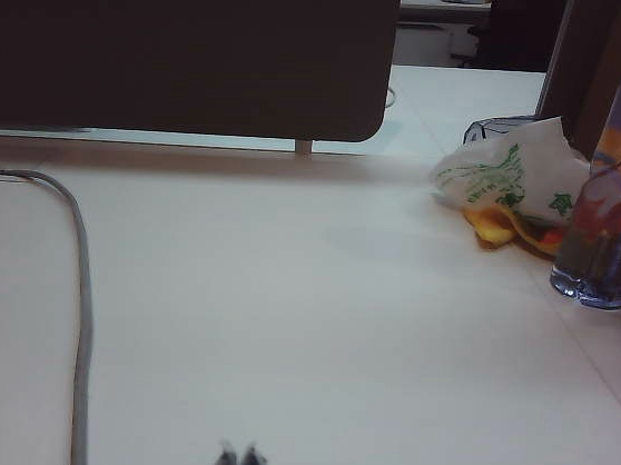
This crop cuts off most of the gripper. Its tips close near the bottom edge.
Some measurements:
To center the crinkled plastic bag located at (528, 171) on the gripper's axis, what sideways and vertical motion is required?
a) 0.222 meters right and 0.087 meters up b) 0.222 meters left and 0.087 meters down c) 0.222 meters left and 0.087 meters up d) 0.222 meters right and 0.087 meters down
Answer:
d) 0.222 meters right and 0.087 meters down
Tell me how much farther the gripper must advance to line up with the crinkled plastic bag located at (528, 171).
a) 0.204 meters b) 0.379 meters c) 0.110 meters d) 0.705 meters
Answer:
b) 0.379 meters
